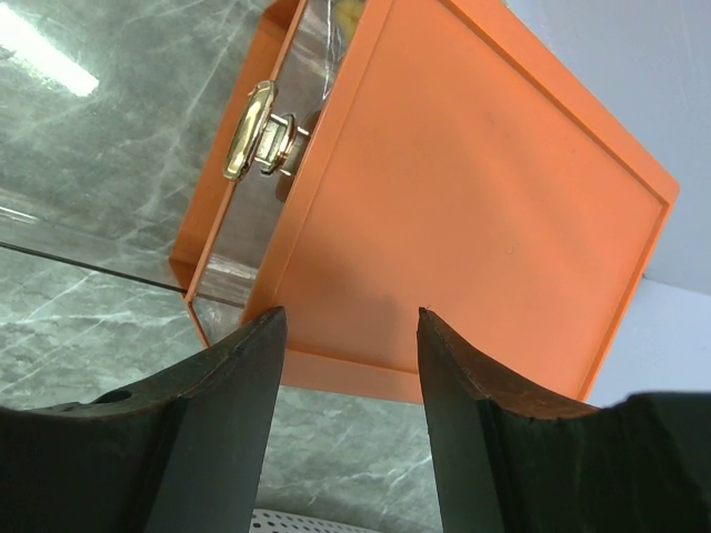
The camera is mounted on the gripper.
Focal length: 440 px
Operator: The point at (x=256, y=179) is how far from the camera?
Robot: Depth: 19.1 cm.
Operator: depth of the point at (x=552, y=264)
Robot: It's about 22.3 cm away.
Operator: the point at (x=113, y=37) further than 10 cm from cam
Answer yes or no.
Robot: yes
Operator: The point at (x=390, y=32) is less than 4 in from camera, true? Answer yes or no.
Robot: no
